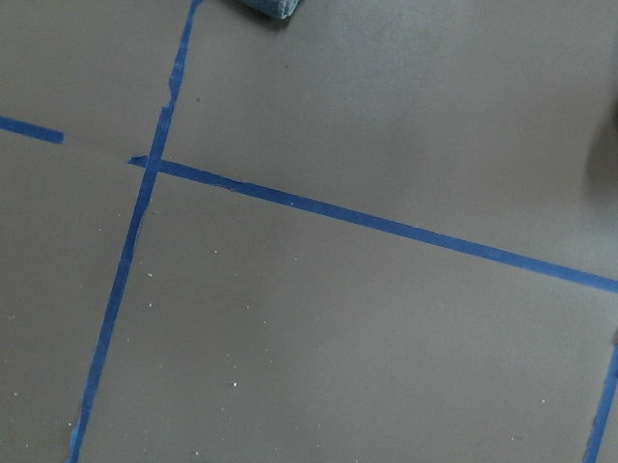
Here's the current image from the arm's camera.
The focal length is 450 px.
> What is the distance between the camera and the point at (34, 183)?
Approx. 0.347 metres.
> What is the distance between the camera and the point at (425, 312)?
Approx. 0.356 metres.
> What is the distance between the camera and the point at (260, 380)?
Approx. 0.353 metres.
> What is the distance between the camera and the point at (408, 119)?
Approx. 0.354 metres.
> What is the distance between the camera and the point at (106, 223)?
Approx. 0.349 metres.
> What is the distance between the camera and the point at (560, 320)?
Approx. 0.359 metres.
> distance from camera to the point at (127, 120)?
Approx. 0.349 metres.
